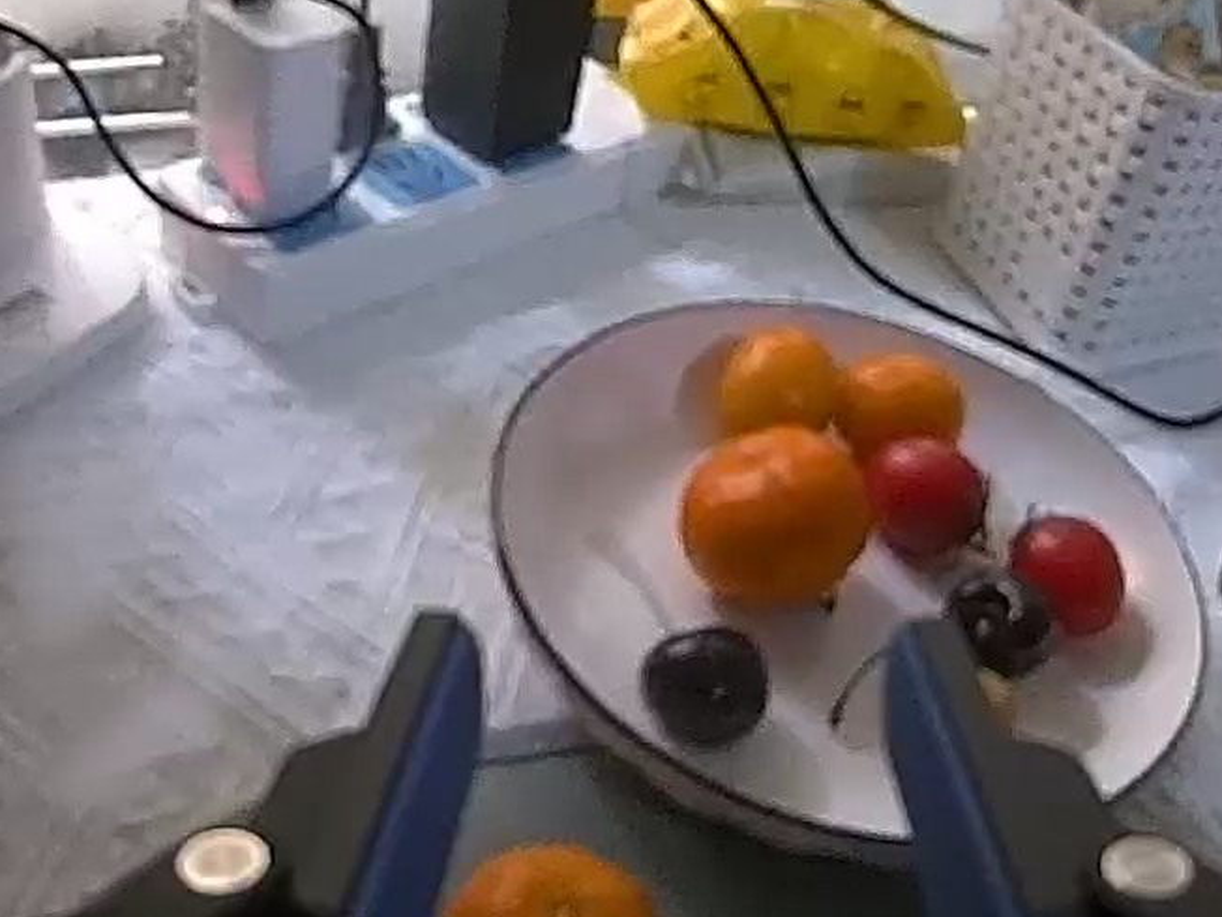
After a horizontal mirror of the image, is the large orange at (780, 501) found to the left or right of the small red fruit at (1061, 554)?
right
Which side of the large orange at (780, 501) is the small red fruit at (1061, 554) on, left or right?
right
